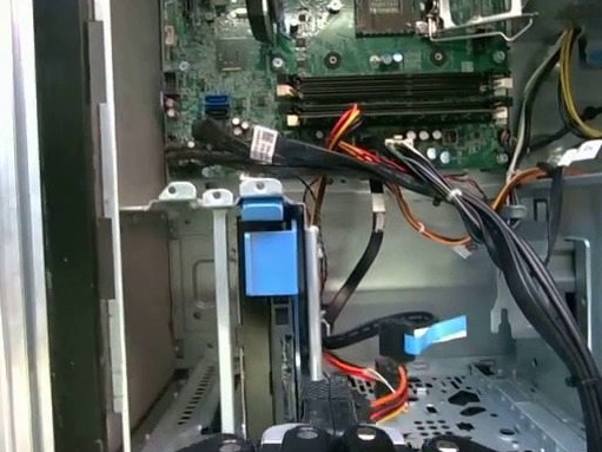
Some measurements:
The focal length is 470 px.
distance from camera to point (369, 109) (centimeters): 32.2
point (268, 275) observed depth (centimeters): 19.3
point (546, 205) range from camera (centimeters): 28.1
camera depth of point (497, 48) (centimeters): 32.8
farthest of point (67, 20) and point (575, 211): point (575, 211)
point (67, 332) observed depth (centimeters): 17.5
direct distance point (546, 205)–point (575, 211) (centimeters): 2.6
